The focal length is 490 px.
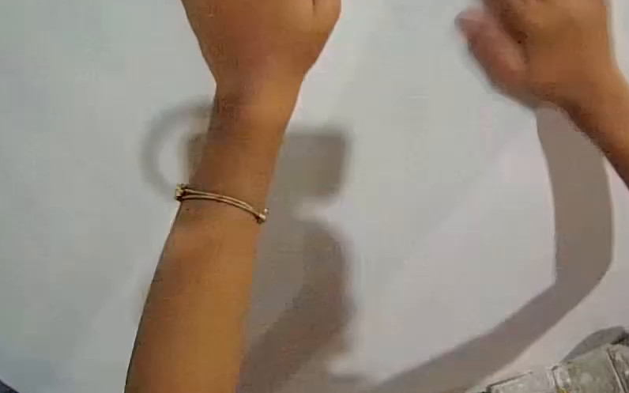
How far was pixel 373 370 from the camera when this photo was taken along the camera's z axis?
63.5 cm

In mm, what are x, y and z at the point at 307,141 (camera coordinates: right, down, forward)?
(-5, -41, 365)

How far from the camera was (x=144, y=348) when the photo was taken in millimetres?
254

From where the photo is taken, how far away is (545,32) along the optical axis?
0.888 feet

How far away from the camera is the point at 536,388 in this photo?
69.1 centimetres

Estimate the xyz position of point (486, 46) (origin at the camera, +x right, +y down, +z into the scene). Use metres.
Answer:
(0.114, -0.098, 0.297)

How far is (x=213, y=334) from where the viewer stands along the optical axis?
0.26m

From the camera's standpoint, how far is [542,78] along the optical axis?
29.2 cm

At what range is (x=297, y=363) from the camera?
0.59 metres

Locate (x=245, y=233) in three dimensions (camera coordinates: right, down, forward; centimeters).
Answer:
(-4.0, 2.2, 28.2)

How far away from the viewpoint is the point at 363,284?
1.635 ft

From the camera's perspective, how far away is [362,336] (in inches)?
22.48
